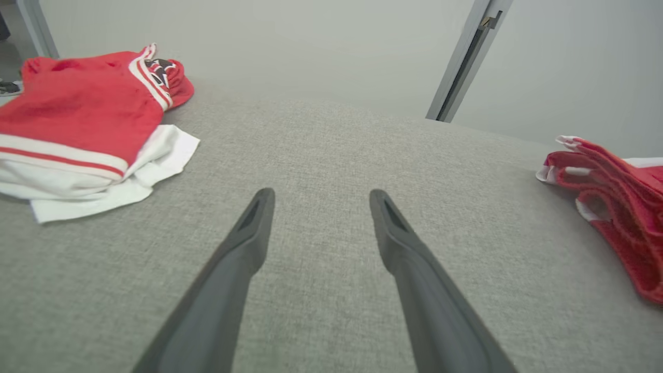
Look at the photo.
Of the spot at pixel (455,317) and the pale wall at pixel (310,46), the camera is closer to the spot at pixel (455,317).
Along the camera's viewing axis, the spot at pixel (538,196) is 22.4 centimetres out.
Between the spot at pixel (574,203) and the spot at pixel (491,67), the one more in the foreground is the spot at pixel (574,203).
